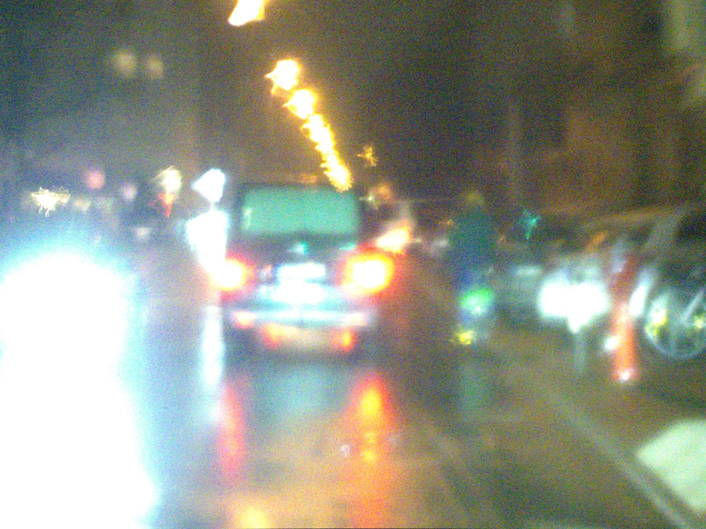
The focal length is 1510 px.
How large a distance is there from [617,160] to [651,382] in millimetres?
36702

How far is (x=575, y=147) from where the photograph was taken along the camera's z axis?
57909mm

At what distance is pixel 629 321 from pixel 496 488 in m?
5.26

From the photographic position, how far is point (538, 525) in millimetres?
7286

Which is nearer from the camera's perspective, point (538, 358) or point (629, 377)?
point (629, 377)

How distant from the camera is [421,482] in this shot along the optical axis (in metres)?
8.17

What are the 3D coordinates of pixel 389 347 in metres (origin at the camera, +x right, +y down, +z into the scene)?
(0.40, 0.90, 16.52)

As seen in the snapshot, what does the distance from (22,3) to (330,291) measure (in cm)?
6007

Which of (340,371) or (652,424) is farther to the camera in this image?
(340,371)

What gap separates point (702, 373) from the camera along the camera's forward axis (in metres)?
12.6

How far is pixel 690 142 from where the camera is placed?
37.8m

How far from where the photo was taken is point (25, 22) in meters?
73.2

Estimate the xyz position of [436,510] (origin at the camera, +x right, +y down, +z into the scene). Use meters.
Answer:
(0.41, 1.20, 7.42)

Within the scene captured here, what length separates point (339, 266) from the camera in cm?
1653

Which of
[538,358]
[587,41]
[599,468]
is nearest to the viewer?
[599,468]

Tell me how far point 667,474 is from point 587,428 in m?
1.65

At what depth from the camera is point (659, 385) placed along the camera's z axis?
486 inches

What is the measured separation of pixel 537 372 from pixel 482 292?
2.88 meters

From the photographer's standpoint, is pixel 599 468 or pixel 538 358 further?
pixel 538 358

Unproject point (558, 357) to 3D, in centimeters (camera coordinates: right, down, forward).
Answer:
(188, 85, 1383)

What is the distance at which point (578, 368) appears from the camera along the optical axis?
13.6 m

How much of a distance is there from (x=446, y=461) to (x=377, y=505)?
1.17 metres

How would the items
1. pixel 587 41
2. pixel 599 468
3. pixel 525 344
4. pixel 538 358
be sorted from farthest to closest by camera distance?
pixel 587 41 → pixel 525 344 → pixel 538 358 → pixel 599 468
